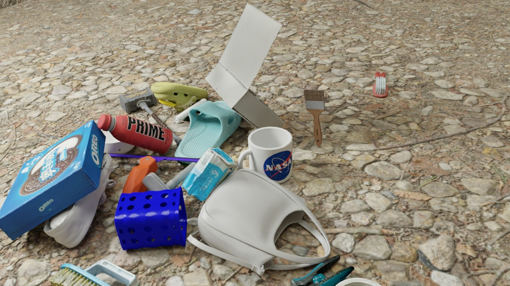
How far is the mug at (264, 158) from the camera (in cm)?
90.7
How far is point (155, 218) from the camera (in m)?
0.73
